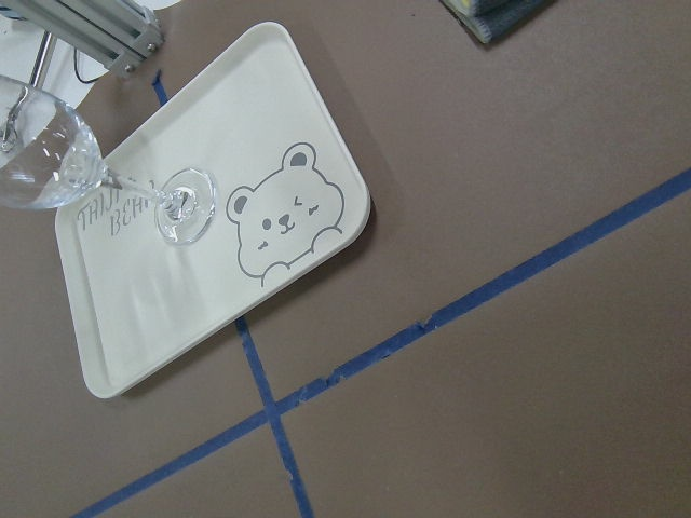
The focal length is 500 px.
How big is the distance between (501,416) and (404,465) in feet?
0.225

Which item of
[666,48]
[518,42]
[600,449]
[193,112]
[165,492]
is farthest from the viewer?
[193,112]

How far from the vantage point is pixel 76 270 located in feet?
1.598

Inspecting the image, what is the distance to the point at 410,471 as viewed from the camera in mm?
307

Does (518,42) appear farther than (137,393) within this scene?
No

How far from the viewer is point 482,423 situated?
29.3 centimetres

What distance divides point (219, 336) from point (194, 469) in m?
0.103

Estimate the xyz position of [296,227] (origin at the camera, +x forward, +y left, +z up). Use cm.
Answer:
(37.9, 3.8, 2.3)

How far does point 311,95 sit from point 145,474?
33.5cm

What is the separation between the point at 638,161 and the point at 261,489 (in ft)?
1.054

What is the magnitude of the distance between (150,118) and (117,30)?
8.6 centimetres

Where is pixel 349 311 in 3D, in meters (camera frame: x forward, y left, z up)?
(0.348, -0.002, -0.038)

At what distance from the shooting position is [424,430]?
0.308 meters

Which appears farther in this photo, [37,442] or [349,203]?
[37,442]

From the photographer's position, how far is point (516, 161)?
1.026ft

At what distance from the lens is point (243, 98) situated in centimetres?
43.1

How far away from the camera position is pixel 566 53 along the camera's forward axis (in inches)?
12.23

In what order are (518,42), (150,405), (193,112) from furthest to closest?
1. (193,112)
2. (150,405)
3. (518,42)

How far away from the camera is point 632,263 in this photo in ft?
0.893

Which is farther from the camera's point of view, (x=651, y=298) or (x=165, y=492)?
(x=165, y=492)

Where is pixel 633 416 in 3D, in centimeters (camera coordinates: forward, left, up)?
(25.9, -14.9, -8.3)

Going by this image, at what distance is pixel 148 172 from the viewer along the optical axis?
471 mm
